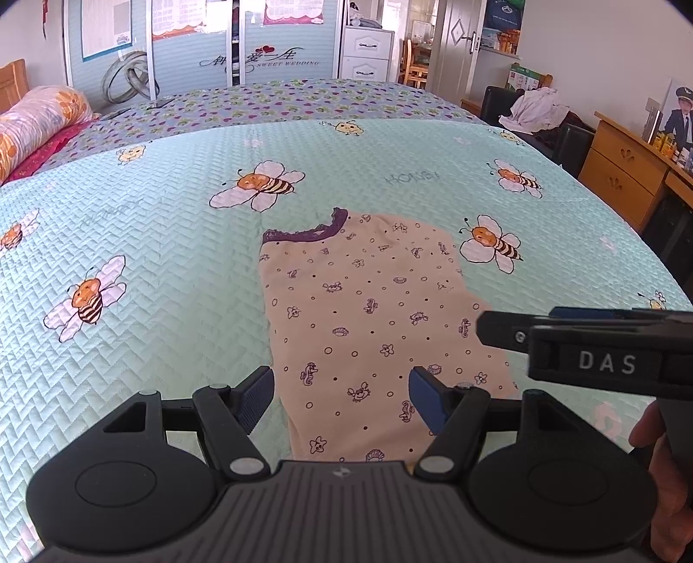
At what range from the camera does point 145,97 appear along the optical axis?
5.565ft

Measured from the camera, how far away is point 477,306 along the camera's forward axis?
319 millimetres

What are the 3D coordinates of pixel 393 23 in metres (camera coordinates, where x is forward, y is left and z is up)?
(3.320, -0.738, 3.839)

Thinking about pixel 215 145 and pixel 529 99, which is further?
pixel 529 99

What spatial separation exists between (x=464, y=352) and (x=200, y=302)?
0.28 meters

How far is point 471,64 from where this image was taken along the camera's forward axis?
1.96 m

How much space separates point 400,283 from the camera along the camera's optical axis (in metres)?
0.34

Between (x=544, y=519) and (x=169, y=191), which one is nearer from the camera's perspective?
(x=544, y=519)

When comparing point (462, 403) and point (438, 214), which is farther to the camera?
point (438, 214)

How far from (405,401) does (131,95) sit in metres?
2.60

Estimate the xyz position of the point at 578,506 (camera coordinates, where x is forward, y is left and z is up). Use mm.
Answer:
(38, -44, -40)

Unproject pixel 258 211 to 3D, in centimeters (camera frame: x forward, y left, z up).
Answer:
(46.1, 12.4, 12.3)

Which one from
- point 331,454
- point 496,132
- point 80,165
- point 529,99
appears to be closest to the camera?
point 331,454

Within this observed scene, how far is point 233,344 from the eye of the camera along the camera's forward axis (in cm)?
29.6

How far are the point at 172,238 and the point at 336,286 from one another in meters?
0.26

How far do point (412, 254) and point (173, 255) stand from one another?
1.006ft

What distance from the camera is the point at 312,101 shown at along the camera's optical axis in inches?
39.08

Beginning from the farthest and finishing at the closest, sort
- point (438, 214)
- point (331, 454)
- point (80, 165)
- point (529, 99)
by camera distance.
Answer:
point (529, 99) → point (80, 165) → point (438, 214) → point (331, 454)

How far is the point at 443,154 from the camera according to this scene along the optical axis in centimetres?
69.1

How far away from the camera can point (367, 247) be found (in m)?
0.38

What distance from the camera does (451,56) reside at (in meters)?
2.23

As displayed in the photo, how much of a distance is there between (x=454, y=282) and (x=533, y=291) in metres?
0.14

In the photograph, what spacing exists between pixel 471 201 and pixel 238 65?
7.015 ft
